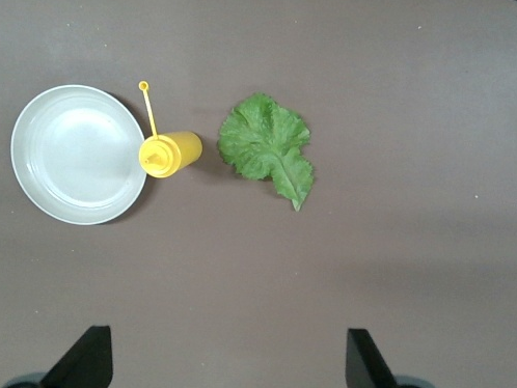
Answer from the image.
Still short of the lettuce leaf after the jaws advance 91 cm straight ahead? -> nope
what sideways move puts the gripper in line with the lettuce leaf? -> 2.2 cm right
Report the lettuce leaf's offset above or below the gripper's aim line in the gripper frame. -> 9.1 cm up
